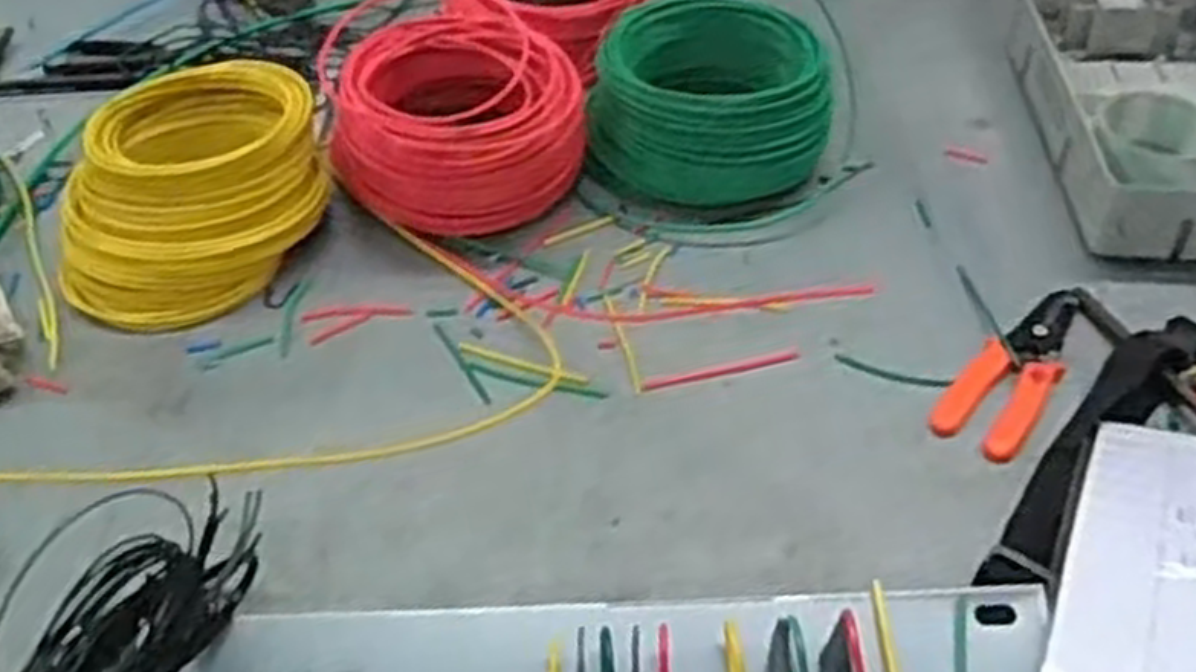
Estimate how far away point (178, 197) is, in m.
0.838
